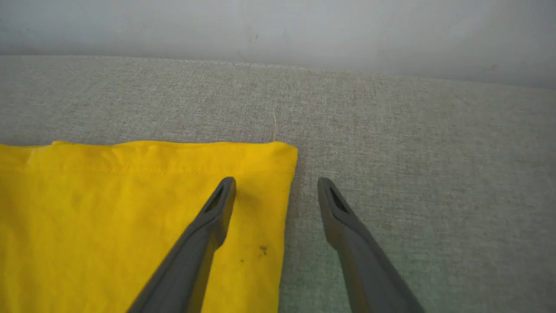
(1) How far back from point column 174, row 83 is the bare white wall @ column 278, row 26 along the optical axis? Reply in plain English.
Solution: Around 39 millimeters deeper.
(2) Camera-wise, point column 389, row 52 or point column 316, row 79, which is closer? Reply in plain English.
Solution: Point column 316, row 79 is closest.
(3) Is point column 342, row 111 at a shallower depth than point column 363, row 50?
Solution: Yes
